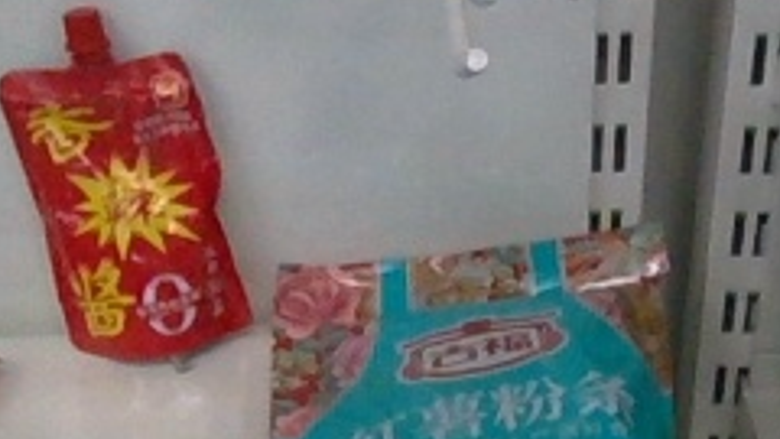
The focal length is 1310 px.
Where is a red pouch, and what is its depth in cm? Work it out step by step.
Position in the image: (105, 131)
Opposite edges: (72, 10), (176, 356)
Size in the image = √((176 - 72)² + (356 - 10)²) = 361 px
Actual size ≈ 17.7 cm
Depth = focal length × actual size / size in the image = 1310 × 17.7 / 361 = 64.2 cm
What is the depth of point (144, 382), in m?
0.650
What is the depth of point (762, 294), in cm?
71.2
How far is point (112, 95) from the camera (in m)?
0.616
